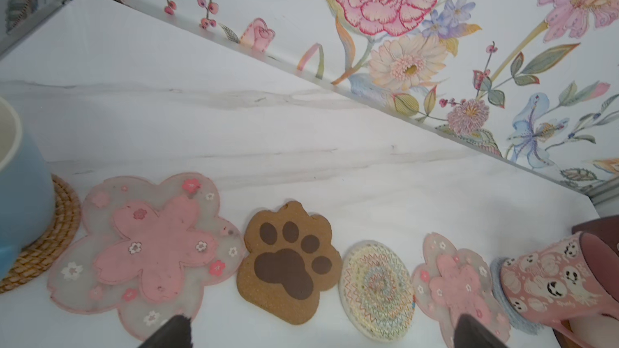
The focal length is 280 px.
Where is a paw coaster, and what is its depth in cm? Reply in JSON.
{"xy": [292, 265], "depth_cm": 30.4}
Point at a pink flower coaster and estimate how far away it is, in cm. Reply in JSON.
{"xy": [158, 247], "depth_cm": 26.5}
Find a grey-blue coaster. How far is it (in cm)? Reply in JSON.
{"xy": [520, 323], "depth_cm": 39.6}
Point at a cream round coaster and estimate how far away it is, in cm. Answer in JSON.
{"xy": [377, 290], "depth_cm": 33.0}
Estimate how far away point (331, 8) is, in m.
0.45
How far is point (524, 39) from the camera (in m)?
0.47
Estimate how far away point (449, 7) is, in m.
0.44
